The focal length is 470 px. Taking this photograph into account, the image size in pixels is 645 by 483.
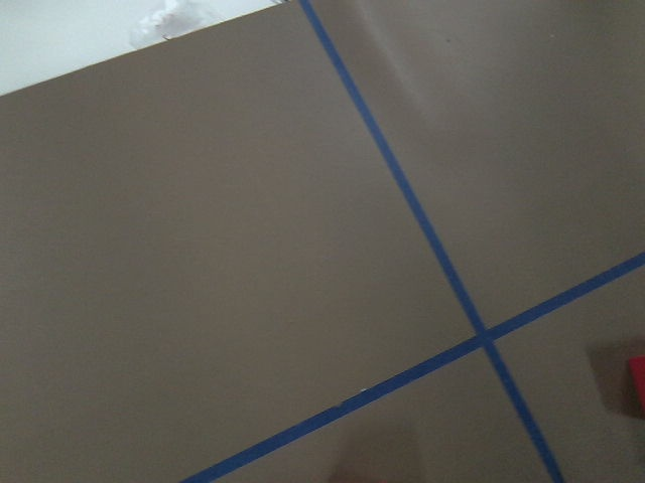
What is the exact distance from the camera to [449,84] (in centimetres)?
45.3

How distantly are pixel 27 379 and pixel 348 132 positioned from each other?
32.7 centimetres

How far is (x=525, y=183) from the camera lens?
0.430 meters

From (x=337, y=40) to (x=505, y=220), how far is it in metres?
0.235

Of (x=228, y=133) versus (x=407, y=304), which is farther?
(x=228, y=133)

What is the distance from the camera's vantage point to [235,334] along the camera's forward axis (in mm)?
368

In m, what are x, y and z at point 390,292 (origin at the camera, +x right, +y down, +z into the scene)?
(0.057, 0.041, 0.389)

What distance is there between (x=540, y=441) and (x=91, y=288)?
374 mm

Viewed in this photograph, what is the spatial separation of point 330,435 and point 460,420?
0.102 metres

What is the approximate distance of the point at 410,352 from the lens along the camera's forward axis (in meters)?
0.376

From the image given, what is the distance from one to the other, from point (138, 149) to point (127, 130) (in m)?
0.022

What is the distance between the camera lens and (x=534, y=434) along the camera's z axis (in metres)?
0.367

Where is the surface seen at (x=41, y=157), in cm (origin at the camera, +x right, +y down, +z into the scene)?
(-23.9, -7.3, 39.7)

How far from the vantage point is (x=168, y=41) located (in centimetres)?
44.2

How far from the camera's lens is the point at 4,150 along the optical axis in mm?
396

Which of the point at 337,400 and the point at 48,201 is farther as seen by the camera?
the point at 48,201

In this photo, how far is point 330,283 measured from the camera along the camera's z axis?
38.7 cm

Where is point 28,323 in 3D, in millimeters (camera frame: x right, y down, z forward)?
(-225, 61, 357)

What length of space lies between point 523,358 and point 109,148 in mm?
392

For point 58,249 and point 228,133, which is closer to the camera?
point 58,249

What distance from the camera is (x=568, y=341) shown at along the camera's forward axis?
391mm
